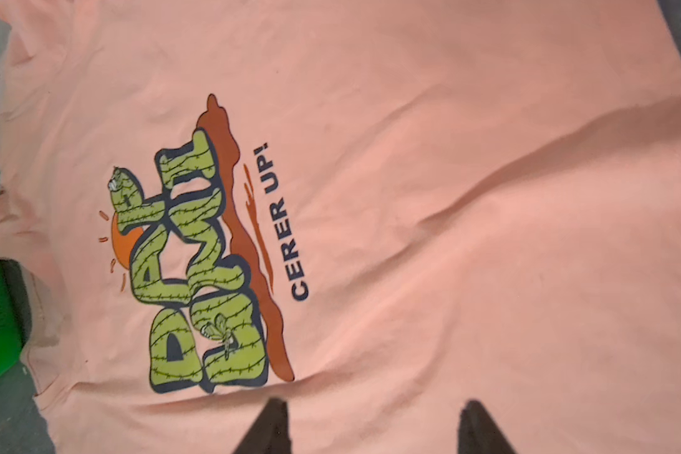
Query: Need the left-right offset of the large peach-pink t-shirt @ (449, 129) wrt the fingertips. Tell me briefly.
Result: Approximately 0.043 m right.
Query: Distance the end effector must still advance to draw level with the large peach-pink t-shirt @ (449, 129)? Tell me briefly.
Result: Around 0.151 m to go.
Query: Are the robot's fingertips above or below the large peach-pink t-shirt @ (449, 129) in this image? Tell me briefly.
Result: The robot's fingertips appear below the large peach-pink t-shirt @ (449, 129) in the image.
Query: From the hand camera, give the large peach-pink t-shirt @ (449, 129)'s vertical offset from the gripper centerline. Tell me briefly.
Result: About 0.008 m up.
